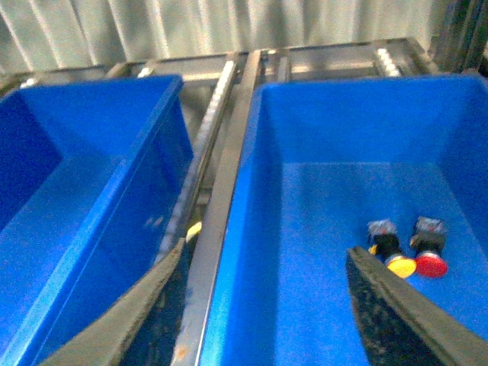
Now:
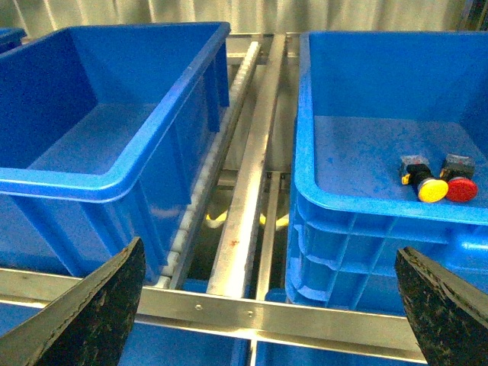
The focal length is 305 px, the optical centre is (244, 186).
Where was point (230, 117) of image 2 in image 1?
[196, 170]
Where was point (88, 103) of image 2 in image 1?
[50, 161]
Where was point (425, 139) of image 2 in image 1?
[399, 189]
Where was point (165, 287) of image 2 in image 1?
out of view
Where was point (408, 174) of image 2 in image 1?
[375, 245]
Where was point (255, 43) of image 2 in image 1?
[230, 63]
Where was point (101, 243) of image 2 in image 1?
out of view
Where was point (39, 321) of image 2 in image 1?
on the gripper
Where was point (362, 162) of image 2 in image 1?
[329, 224]
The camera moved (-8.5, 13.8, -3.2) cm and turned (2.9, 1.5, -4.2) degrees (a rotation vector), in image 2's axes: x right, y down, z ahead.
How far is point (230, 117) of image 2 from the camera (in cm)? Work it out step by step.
In image 1: (196, 170)
Lens distortion: small
Without the rotation = (196, 170) rotated by (-2.9, -1.5, 4.2) degrees = (189, 182)
Shift in y = 182 - 117 = 65 px
Pixels from centre = 182 - 186 = -4 px
Depth = (focal length * move down - pixels from centre * move ahead) / shift = (305 * 13.8 - (-4) * (-3.2)) / 65 = (4209 - 12.8) / 65 = 4196.2 / 65 = 64.6 cm
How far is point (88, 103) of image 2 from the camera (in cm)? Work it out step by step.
In image 1: (50, 161)
Lens distortion: small
Without the rotation = (50, 161) rotated by (-2.9, -1.5, 4.2) degrees = (41, 162)
Shift in y = 162 - 103 = 59 px
Pixels from centre = 162 - 186 = -24 px
Depth = (focal length * move down - pixels from centre * move ahead) / shift = (305 * 13.8 - (-24) * (-3.2)) / 59 = (4209 - 76.8) / 59 = 4132.2 / 59 = 70.0 cm
